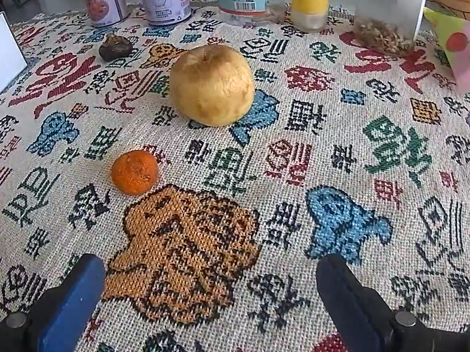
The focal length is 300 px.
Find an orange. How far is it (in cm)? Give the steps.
Position in the image: (135, 171)
Edge pixels: (110, 172), (157, 172)
Span in the image = 157 - 110 = 47 px
Real span ≈ 3.2 cm
Depth = focal length · real span / span in the image = 300 · 3.2 / 47 = 20.4 cm
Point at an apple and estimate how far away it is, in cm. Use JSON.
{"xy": [210, 81], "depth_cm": 19.8}
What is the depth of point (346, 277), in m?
0.085
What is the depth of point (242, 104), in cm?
21.3
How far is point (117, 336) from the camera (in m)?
0.146
